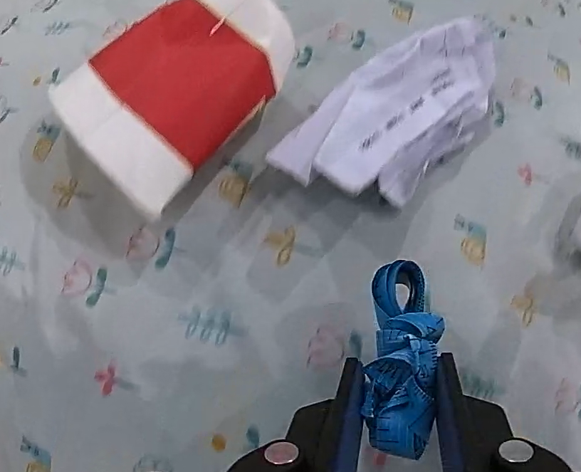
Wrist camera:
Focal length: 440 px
> Work out how far the spot at (172, 227) is from the camera's viewpoint. In cm, please.
16.3 centimetres
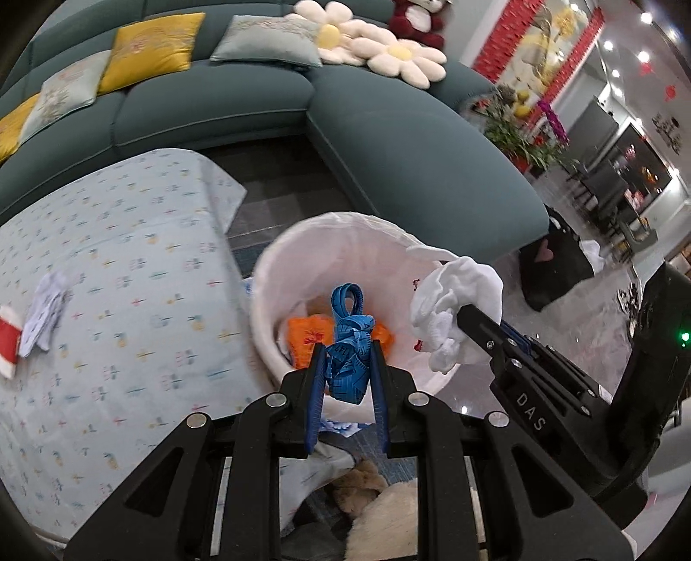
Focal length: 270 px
> Work out how far the spot at (426, 207) is from the camera's viewpoint. In cm, please.
54.5 centimetres
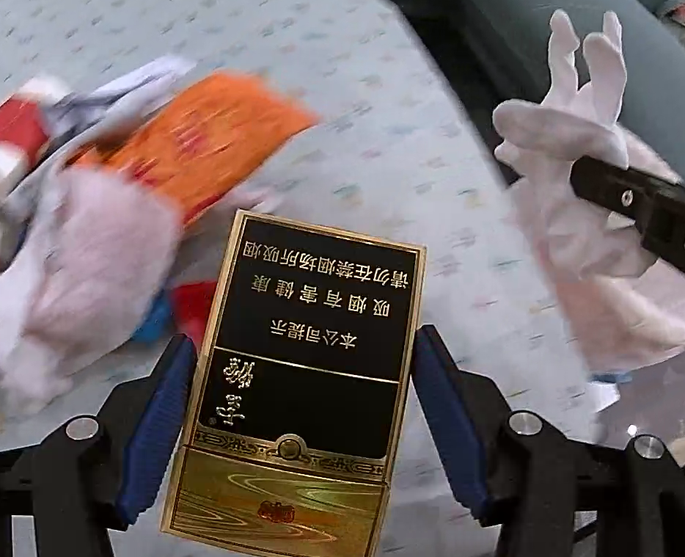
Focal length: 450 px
> Work out how far the spot at (314, 281) is from the camera's viewpoint. In cm, please.
12.2 centimetres
